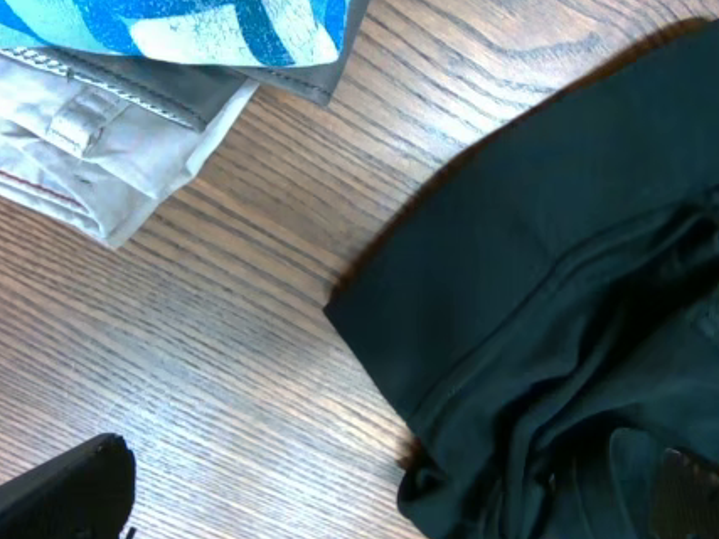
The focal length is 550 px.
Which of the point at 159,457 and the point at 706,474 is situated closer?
the point at 706,474

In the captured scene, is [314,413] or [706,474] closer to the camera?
[706,474]

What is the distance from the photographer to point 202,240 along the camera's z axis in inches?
8.32

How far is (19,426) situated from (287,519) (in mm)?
117

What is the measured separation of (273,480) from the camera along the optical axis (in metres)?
0.240

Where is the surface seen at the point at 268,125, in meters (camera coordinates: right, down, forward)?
(-0.033, -0.052, 0.201)

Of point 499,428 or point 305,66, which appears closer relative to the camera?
point 305,66

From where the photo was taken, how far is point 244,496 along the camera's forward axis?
0.791ft

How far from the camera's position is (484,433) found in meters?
0.212

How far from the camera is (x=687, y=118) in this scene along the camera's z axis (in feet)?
0.635

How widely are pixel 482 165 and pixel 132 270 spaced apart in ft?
0.453

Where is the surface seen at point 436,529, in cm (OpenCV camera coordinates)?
(3.1, 10.5, 21.8)

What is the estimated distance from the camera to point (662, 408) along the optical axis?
198mm

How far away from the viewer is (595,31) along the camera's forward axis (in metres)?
0.197

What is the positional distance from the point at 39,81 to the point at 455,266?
0.475ft

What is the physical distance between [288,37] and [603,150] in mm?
132

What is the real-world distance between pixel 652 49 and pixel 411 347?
146 millimetres

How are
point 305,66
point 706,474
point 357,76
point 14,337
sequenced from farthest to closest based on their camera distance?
point 14,337
point 357,76
point 305,66
point 706,474

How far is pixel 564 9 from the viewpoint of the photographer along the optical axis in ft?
0.638

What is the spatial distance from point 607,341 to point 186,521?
0.194 m

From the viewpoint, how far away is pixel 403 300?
0.208 m

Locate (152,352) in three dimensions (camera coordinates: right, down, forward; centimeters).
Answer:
(-8.2, 3.3, 22.2)

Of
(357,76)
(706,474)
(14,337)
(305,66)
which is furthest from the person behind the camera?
(14,337)
